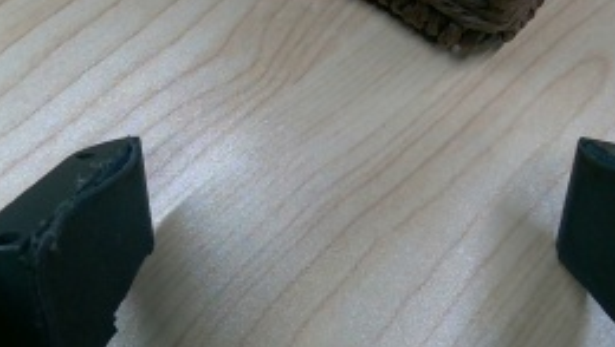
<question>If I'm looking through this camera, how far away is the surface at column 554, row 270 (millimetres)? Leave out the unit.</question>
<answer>101</answer>
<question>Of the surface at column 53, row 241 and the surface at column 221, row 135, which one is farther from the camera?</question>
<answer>surface at column 221, row 135</answer>
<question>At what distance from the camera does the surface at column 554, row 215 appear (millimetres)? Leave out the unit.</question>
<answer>106</answer>
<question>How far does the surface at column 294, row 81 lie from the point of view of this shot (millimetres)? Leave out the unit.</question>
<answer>121</answer>
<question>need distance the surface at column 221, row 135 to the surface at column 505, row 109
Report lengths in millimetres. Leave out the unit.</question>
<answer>65</answer>
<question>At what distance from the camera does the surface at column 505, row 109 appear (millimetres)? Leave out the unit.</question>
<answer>117</answer>
